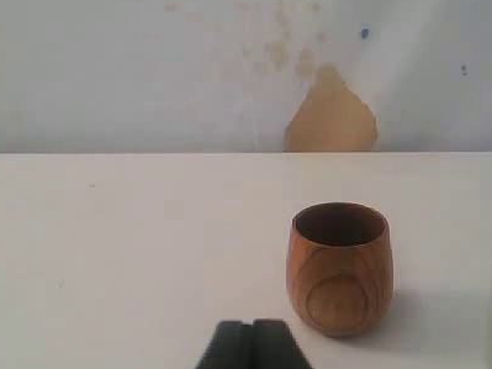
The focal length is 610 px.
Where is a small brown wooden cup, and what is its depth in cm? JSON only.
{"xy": [339, 262], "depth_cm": 39.6}
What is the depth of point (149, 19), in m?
0.740
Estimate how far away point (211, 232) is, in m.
0.580
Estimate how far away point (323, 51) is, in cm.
73.3
